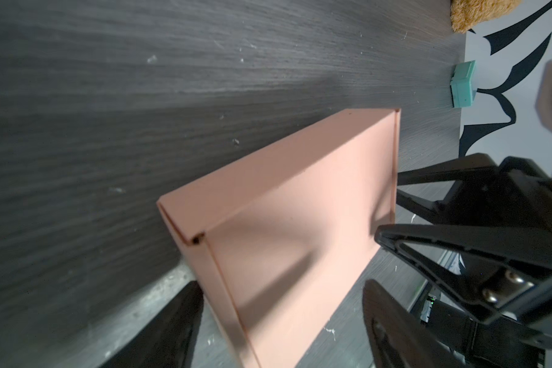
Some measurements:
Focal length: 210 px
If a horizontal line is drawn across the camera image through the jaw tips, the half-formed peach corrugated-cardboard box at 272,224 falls above it.
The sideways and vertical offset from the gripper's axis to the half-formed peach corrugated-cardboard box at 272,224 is 0 centimetres to the left and 3 centimetres up.
